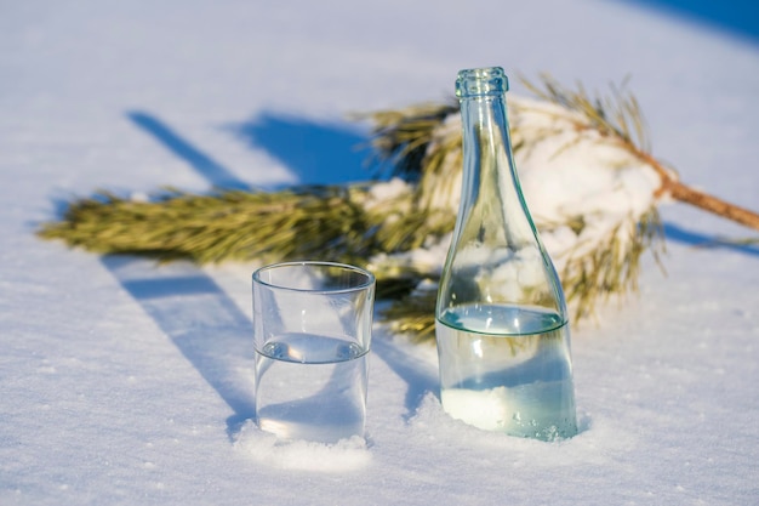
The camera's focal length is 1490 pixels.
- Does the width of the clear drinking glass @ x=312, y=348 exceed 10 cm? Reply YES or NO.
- NO
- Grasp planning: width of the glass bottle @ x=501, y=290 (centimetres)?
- About 7.5 cm.
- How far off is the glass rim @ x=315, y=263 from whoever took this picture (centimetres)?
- I'd say 93.2 cm.
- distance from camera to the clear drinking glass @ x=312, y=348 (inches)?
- The clear drinking glass @ x=312, y=348 sits about 35.5 in away.
